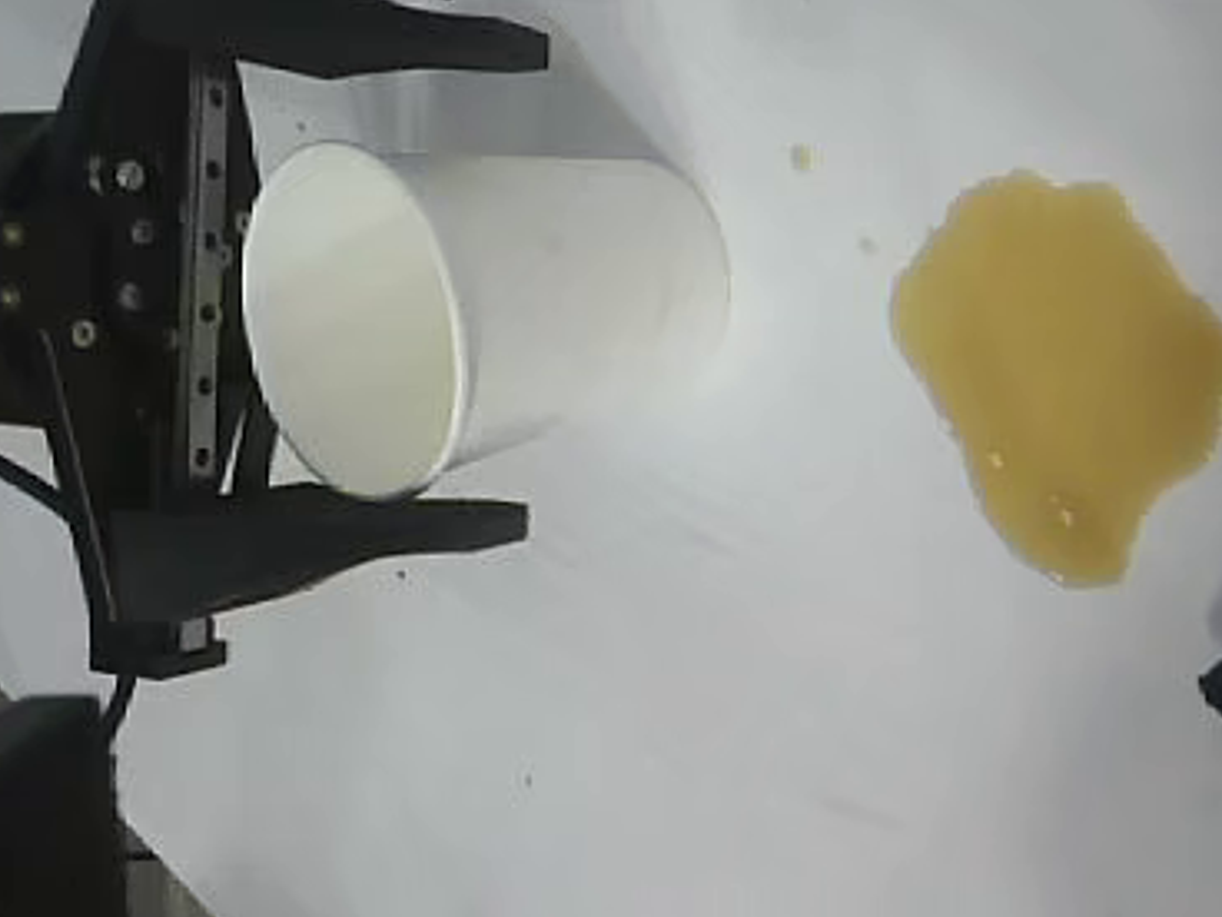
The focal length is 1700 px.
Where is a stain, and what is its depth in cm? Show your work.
Pixel: (1080, 377)
Endpoints: (945, 223), (1163, 490)
Span in the image = √((1163 − 945)² + (490 − 223)²) = 345 px
Actual span ≈ 6.3 cm
Distance = focal length × actual span / span in the image = 1700 × 6.3 / 345 = 31.0 cm
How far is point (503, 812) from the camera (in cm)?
44.0
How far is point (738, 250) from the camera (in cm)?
35.6
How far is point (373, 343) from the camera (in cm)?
33.0
